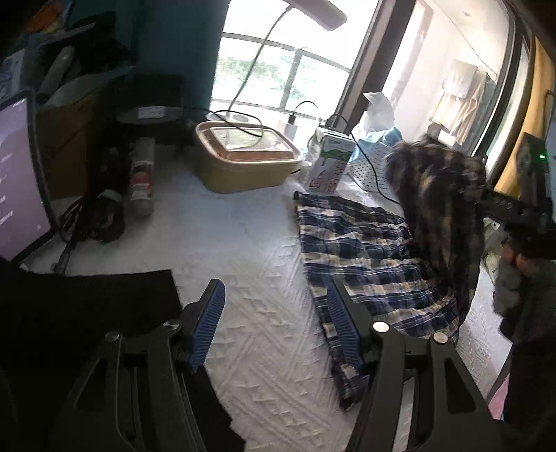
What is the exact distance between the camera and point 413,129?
1.69 metres

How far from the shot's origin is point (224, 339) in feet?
0.52

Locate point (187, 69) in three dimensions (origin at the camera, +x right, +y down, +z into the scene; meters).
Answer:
(-0.135, -0.248, 0.236)

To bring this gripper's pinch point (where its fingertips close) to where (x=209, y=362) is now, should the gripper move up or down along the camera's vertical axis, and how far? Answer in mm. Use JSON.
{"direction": "down", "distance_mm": 68}

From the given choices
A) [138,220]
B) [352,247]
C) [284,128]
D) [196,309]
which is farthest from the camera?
[284,128]

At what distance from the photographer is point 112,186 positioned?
7.84 inches

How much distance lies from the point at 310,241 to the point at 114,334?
0.23 metres

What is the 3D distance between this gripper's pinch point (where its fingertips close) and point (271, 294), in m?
0.08

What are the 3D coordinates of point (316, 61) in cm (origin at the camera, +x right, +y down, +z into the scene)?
(36.8, -154.6, 146.8)

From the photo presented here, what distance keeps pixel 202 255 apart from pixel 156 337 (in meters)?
0.15

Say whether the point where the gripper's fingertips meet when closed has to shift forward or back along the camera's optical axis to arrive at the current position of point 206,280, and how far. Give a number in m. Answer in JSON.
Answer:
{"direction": "forward", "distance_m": 0.062}

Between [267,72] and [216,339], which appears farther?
[267,72]

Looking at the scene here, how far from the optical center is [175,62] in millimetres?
221

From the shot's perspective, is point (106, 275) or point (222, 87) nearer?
point (106, 275)

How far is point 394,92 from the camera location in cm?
160.0

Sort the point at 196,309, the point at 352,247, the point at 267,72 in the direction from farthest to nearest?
the point at 267,72, the point at 352,247, the point at 196,309

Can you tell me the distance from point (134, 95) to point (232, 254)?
0.27 m

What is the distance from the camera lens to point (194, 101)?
282mm

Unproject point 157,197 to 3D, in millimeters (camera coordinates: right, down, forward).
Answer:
(-156, -44, 248)

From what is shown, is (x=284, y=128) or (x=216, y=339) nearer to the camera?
(x=216, y=339)

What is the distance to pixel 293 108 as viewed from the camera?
1.83 metres

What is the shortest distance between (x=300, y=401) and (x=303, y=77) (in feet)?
7.04

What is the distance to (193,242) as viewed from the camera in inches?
8.62

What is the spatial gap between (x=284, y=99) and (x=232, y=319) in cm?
202.6

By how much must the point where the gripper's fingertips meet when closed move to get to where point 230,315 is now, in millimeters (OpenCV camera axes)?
(-40, 39, 45)

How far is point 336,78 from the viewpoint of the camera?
64.37 inches

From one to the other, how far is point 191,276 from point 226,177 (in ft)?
0.45
